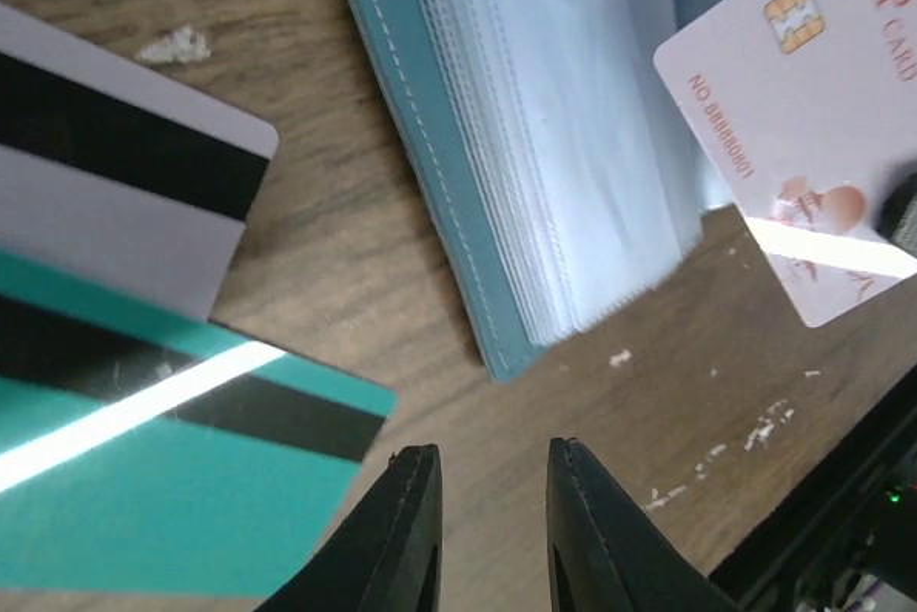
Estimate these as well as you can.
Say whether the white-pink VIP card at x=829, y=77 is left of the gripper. nope
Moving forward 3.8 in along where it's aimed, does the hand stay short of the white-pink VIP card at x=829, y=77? nope
